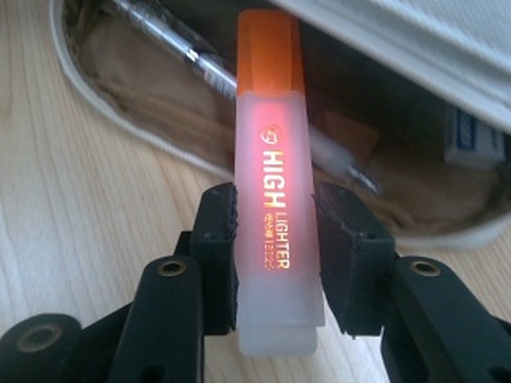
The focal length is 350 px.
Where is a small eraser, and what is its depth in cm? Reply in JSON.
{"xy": [475, 141], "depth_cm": 13.4}
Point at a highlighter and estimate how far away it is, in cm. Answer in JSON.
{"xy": [280, 299], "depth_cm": 8.0}
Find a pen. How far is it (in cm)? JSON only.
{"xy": [147, 16], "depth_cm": 15.5}
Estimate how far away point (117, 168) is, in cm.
15.2
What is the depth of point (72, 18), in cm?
15.8
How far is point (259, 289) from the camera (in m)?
0.081
